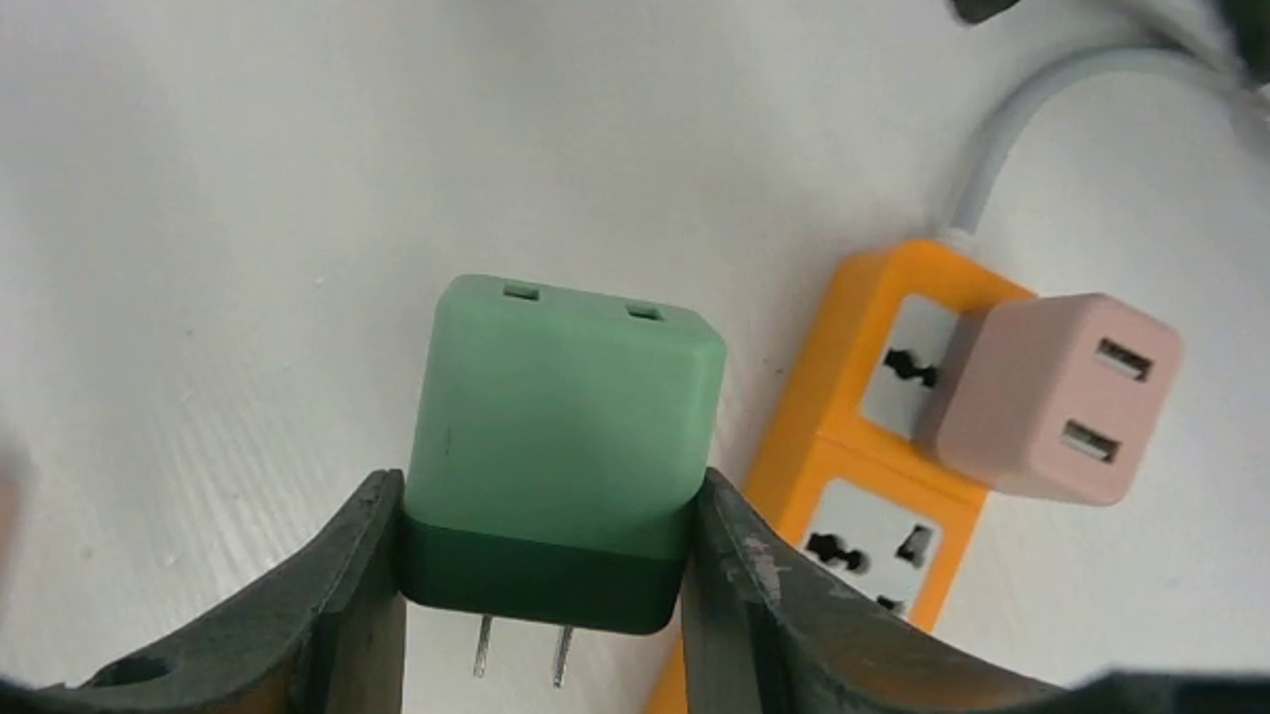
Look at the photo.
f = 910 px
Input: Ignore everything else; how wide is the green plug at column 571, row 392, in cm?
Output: The green plug at column 571, row 392: about 3.9 cm.
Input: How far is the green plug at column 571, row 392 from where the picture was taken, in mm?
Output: About 120 mm from the camera.
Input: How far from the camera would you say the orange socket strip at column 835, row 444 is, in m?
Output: I'd say 0.219 m.
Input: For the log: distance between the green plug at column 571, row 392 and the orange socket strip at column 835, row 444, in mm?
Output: Looks like 120 mm.
